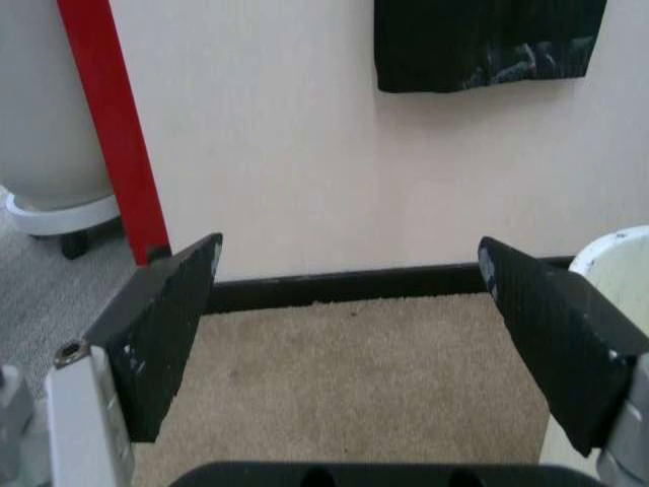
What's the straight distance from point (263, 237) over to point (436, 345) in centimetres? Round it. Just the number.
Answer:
34
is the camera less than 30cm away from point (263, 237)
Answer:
No.
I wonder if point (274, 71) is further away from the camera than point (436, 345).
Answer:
No.
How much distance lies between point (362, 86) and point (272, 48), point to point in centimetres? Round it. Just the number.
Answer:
14
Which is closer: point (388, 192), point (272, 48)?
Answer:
point (272, 48)
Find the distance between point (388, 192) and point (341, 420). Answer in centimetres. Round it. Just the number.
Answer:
29
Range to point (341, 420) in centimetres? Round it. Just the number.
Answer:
49
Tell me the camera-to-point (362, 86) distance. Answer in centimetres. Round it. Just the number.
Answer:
51
